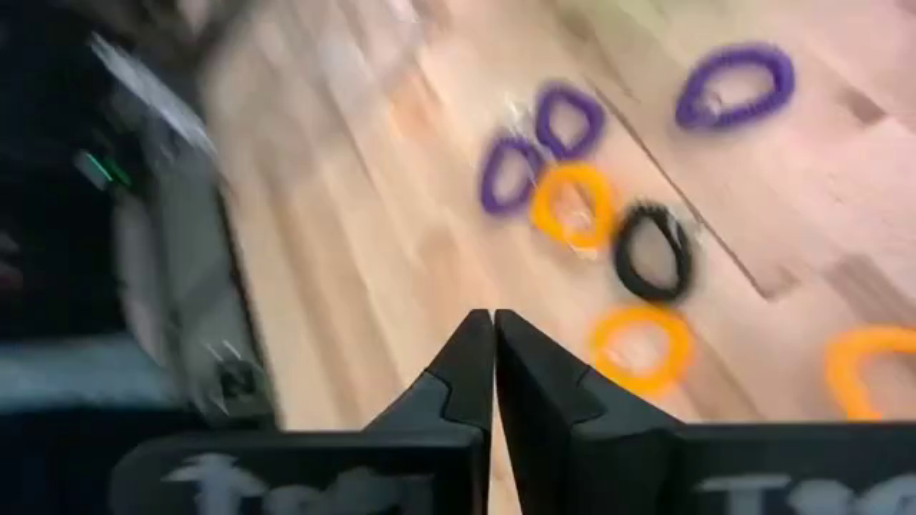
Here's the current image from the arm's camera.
Prompt: Should a helper move the orange keychain at (608, 328) left or right, as seen here, to put it in line with the gripper?
Response: left

Prompt: Within the camera frame, is the black spring keychain at (653, 213) situated up or down from the purple spring keychain at (694, 116)?
Response: down

Prompt: Picture the camera frozen in place: which way must the purple spring keychain at (694, 116) move to reach the horizontal centre of the image?
Response: left

Prompt: With the black spring keychain at (653, 213) as the reference, is the orange keychain at (608, 328) down or up on screen?
Response: down

Prompt: Assuming the gripper stays put, which way should the black spring keychain at (653, 213) be moved to align with it? Answer left or right.
Response: left

